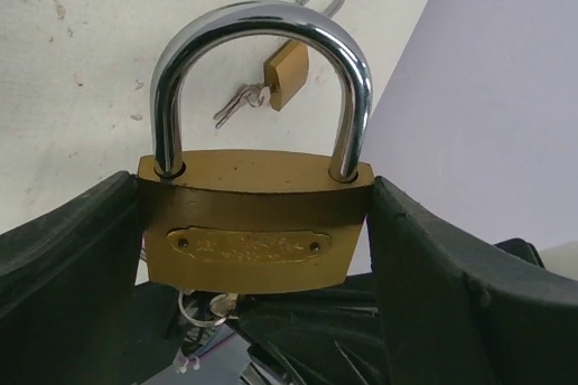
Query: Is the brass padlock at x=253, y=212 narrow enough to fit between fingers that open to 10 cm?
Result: Yes.
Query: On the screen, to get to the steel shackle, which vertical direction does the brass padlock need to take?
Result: up
